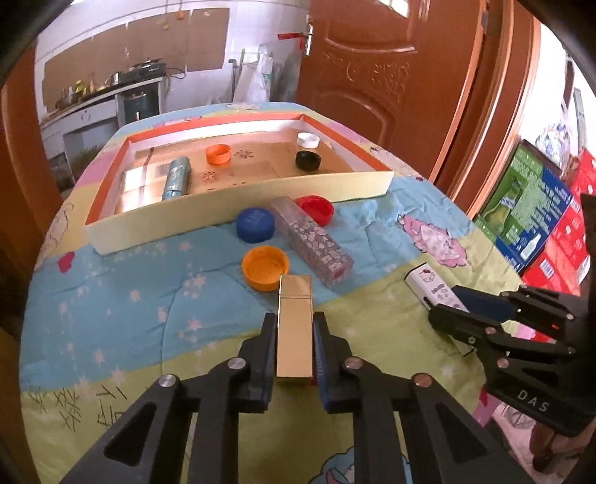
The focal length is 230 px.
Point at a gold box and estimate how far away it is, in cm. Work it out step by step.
Location: (295, 298)
Endpoints: (277, 326), (312, 326)
Size in the image = 312 - 277 = 35 px
Physical size ≈ 1.7 cm
Depth = focal length * physical size / size in the image = 230 * 1.7 / 35 = 11.2 cm
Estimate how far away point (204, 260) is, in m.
0.152
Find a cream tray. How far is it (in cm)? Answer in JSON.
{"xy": [205, 214], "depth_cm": 16.3}
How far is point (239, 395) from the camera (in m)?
0.065
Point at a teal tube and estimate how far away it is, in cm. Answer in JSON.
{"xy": [176, 182], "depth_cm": 18.7}
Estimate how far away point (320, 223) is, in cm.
18.5
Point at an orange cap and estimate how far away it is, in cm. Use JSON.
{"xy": [265, 267], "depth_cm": 14.9}
